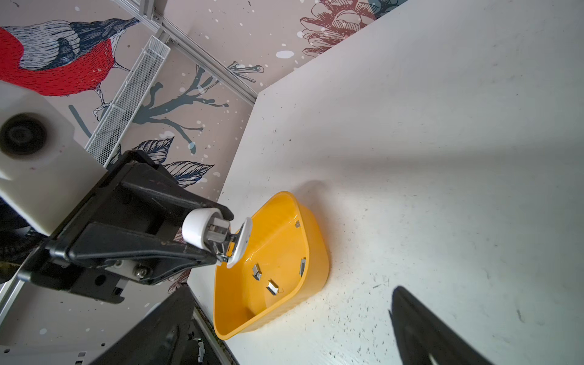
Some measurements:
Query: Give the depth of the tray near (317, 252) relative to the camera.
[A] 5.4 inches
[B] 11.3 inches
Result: [B]
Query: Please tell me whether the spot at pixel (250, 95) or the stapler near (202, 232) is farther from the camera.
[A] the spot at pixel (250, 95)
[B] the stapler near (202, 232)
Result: [A]
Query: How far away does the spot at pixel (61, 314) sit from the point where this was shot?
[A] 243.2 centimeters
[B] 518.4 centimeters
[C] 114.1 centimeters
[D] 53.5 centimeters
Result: [D]
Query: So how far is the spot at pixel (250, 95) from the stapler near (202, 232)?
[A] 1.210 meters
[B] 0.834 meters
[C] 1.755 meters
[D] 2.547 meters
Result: [B]
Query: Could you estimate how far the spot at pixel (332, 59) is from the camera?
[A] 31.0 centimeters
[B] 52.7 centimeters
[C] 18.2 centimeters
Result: [B]
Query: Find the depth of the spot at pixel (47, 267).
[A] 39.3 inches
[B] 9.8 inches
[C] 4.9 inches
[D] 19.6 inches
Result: [C]
